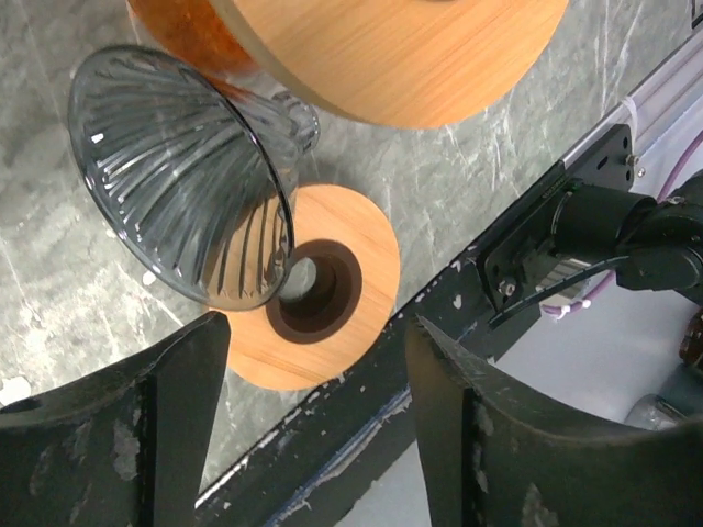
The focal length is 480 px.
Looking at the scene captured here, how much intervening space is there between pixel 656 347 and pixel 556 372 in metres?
0.240

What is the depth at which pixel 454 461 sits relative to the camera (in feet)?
0.279

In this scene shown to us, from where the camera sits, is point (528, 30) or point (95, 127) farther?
point (95, 127)

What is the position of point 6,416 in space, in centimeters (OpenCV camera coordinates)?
(-4.9, 2.2, 6.5)

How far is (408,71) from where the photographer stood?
0.114 m

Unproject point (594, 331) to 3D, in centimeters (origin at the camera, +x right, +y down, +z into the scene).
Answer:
(26.7, 7.4, 52.8)

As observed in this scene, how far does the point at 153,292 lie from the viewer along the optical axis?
237mm

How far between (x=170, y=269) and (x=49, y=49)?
10.6cm

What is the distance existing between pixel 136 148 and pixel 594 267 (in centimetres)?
30.3

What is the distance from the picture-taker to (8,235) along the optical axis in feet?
0.637

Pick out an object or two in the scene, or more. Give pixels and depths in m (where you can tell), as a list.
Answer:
- loose wooden ring (354, 253)
- black rail (529, 253): 0.389 m
- amber carafe (189, 31): 0.210 m
- clear ribbed glass dripper (183, 187)

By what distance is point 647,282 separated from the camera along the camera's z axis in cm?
33.0

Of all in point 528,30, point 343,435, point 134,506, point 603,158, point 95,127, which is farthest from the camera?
point 603,158

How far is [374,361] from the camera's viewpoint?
0.343 metres

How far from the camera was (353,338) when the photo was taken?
28.8 centimetres

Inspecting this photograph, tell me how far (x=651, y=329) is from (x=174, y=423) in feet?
2.214

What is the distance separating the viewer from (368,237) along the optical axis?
27.2 cm

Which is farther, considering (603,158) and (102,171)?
(603,158)
